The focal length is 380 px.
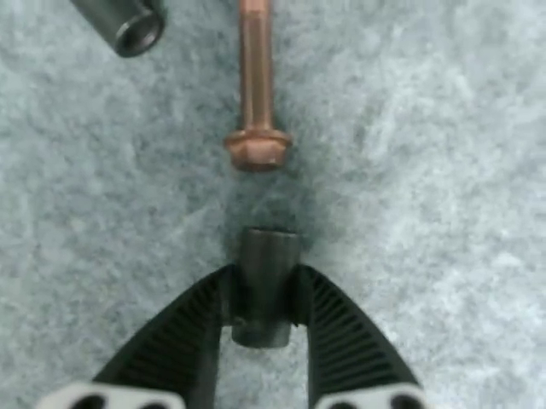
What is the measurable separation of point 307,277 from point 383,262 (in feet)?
0.097

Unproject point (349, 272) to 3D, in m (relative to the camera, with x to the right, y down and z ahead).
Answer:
(0.021, 0.022, 0.124)

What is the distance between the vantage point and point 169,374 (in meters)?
0.081

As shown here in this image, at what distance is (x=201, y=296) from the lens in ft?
0.339

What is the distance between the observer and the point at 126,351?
0.084 metres

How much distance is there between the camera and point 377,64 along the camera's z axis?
0.402 ft

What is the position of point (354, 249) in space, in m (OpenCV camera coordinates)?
(0.023, 0.014, 0.124)

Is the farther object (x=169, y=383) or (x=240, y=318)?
(x=240, y=318)

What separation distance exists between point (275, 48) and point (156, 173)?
5.4cm

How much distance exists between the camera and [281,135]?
0.363 ft

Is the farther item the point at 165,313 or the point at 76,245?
the point at 76,245

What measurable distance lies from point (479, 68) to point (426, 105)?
2.1 centimetres

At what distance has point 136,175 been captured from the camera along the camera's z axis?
0.393ft

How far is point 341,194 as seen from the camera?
0.405 ft

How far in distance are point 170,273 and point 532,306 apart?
0.119 m

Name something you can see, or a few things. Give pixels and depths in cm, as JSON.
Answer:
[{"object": "dark sleeve", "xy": [265, 256], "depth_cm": 10.9}, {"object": "grey carpet", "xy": [426, 170], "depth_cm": 12.5}, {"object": "loose bolt", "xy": [255, 85], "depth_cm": 11.2}]

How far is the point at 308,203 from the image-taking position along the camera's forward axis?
0.403 feet
